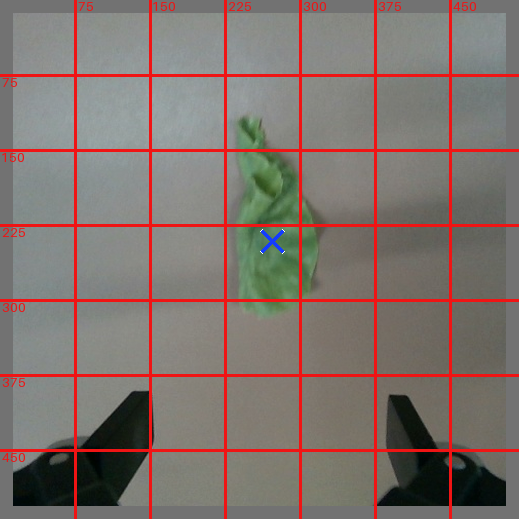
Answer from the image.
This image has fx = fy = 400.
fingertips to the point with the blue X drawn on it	6.9 inches.
